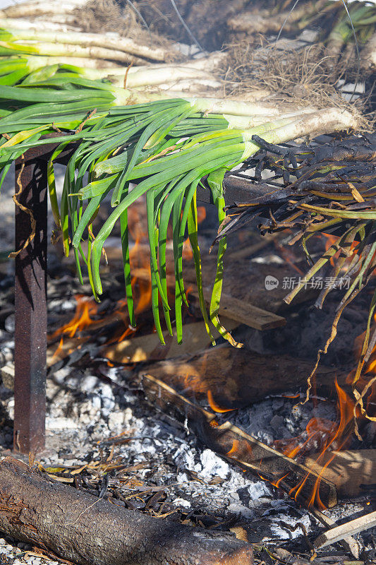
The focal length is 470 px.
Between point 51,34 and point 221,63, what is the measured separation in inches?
58.0

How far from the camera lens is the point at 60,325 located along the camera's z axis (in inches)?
163

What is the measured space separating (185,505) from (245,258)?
8.28 ft

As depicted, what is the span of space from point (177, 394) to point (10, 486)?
4.05 ft

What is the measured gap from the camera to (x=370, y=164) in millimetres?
2146

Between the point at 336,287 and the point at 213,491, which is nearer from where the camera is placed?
the point at 213,491

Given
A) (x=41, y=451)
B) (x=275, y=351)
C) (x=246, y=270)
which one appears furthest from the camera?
(x=246, y=270)

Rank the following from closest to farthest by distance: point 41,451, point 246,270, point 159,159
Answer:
point 159,159 < point 41,451 < point 246,270

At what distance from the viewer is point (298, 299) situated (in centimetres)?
350

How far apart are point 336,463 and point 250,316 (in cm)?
119

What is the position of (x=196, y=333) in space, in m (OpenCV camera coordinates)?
(0.07, 0.40, 3.64)

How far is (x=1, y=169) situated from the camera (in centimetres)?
237

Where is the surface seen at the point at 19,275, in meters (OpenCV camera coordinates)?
(-1.01, -0.04, 2.79)

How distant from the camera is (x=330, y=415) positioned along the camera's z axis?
2.81 meters

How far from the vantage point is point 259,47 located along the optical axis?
4387 millimetres

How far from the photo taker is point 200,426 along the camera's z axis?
2.93 m

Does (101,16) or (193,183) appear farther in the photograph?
(101,16)

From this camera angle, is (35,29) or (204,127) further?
(35,29)

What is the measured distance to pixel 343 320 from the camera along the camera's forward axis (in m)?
3.37

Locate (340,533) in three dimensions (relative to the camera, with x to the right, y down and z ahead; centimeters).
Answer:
(66, 109, 203)

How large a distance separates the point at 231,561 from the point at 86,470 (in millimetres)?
1293

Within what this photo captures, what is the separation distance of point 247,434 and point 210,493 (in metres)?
0.37

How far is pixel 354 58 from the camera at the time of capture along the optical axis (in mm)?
3984
